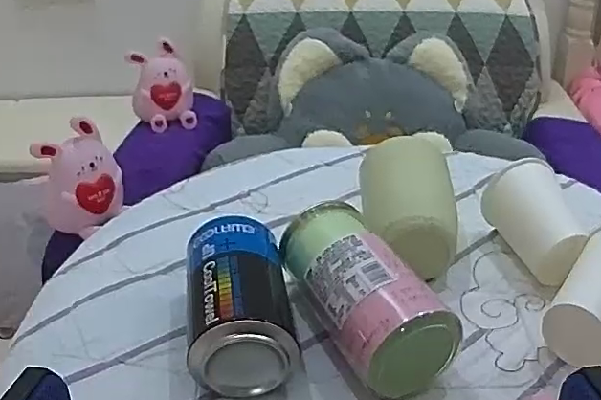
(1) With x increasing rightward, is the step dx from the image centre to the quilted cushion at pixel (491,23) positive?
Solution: yes
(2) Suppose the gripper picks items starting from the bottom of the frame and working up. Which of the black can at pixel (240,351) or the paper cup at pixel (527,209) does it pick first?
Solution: the black can
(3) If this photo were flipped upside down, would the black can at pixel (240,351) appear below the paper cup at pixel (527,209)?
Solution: no
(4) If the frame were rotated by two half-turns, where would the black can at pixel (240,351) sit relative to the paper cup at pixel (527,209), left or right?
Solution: left
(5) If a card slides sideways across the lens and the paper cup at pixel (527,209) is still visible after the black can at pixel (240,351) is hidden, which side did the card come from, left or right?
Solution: left
